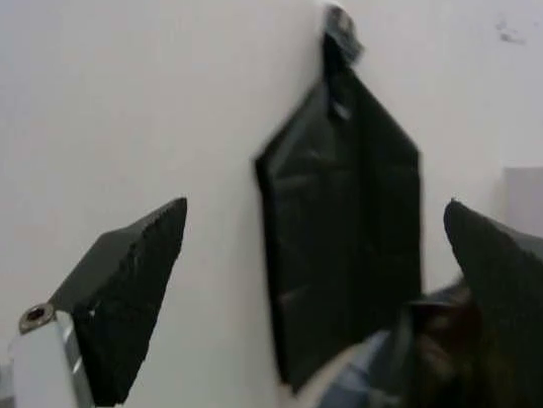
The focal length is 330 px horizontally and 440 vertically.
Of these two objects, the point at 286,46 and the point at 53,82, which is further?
the point at 286,46

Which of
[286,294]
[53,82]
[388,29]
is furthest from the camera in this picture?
[388,29]

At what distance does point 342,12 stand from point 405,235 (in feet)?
1.00

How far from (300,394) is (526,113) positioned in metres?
0.80

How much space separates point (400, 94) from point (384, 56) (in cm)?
6.5

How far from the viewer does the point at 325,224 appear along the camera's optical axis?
0.51 metres

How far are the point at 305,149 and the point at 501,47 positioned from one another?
0.63m

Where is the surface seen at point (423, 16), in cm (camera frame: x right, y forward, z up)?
(30.7, 64.7, 28.4)

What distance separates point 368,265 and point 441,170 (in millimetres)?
265

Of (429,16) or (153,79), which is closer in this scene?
(153,79)

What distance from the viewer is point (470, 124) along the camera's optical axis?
72.0 centimetres

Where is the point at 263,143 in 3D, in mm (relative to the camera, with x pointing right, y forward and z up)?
(-11, 495, 68)

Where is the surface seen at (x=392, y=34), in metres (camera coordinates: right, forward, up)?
(0.231, 0.611, 0.240)

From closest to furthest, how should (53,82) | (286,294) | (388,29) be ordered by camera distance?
(53,82) → (286,294) → (388,29)

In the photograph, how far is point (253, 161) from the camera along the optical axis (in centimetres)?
48.8

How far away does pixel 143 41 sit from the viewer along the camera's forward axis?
41.9 centimetres

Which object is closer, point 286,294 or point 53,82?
point 53,82

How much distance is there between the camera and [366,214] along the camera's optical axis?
1.790ft

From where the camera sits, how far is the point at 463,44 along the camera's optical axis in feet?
2.32

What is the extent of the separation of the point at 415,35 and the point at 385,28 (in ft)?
0.26

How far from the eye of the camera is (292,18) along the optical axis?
51.5 centimetres

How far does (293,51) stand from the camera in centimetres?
51.6

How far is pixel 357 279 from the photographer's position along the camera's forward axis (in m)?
0.55
